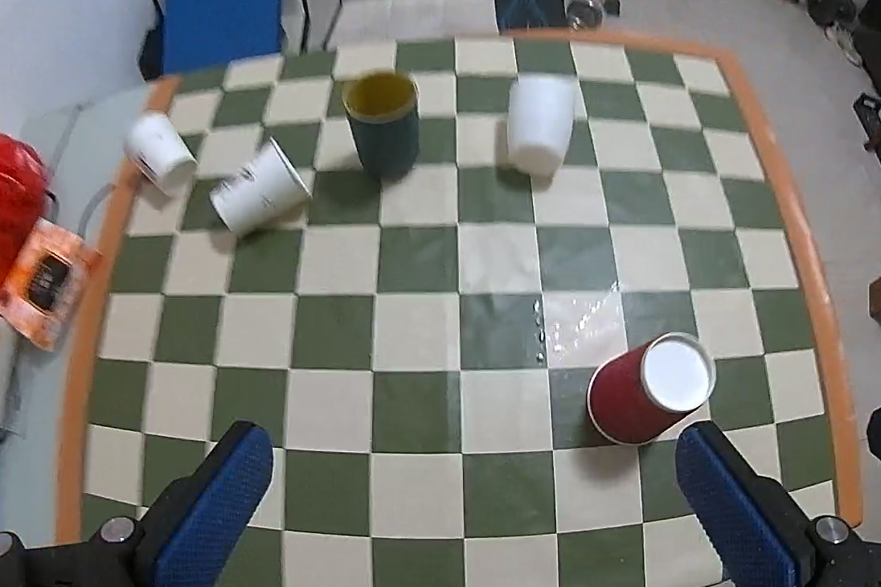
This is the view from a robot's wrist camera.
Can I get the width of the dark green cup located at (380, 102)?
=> 6.6 cm
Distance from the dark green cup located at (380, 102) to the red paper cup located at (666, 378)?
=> 37.7 cm
